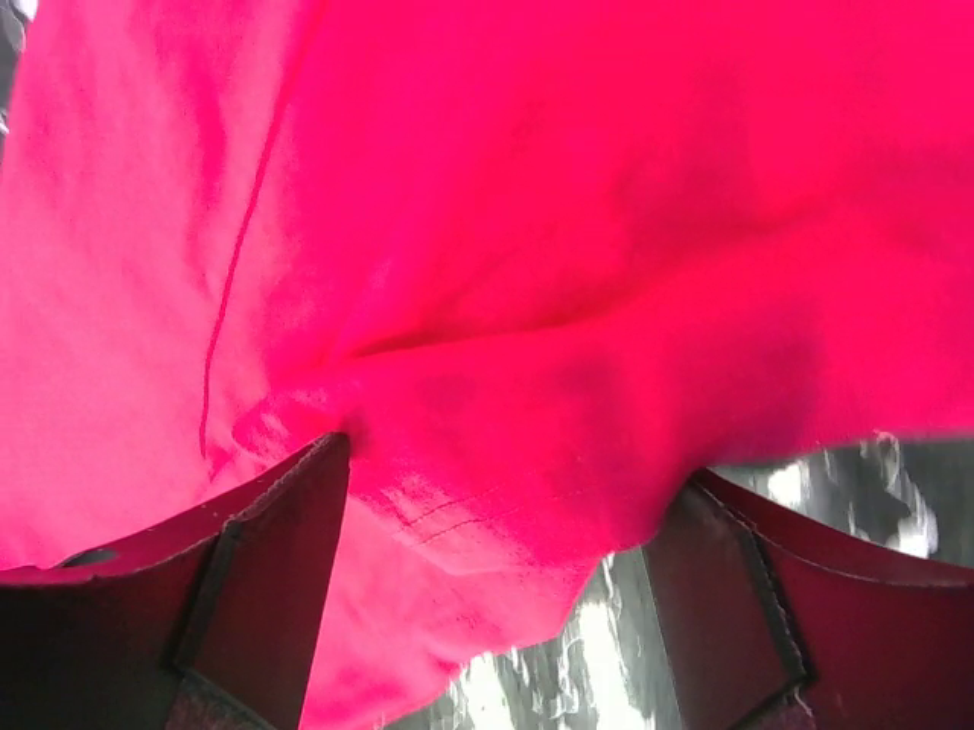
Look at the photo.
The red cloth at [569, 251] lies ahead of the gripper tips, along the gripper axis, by 2 centimeters.
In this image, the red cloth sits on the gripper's right.
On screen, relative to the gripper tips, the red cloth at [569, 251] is higher.
